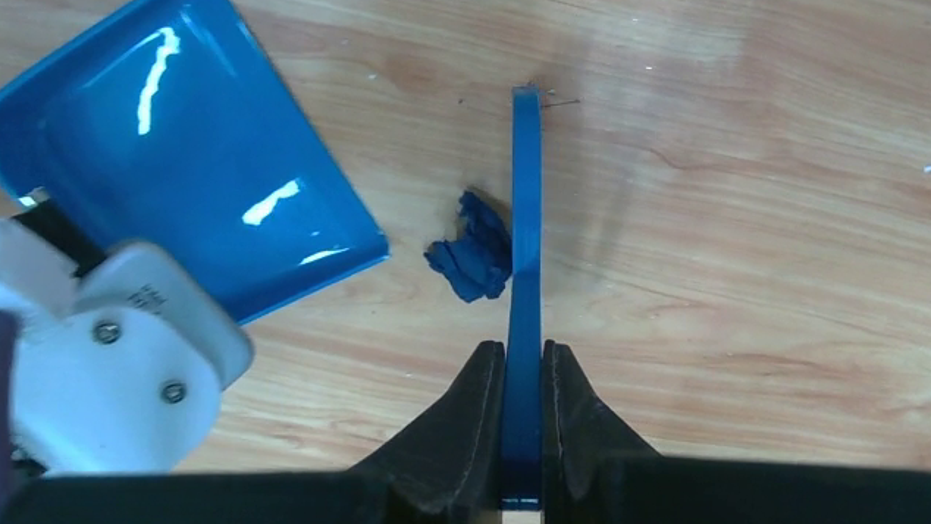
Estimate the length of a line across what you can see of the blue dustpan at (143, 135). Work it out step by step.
True span ≈ 12.5 cm
Edge pixels: (79, 37), (260, 315)
Span in pixels = √((260 − 79)² + (315 − 37)²) = 332 px
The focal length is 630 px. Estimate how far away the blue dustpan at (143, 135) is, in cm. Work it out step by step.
Depth = focal length × true span / span in pixels = 630 × 12.5 / 332 = 23.7 cm
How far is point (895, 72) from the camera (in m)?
0.23
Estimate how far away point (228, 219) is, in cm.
26.8
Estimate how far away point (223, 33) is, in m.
0.23
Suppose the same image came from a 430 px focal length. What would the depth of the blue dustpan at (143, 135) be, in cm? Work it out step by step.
Depth = focal length × true span / span in pixels = 430 × 12.5 / 332 = 16.2 cm
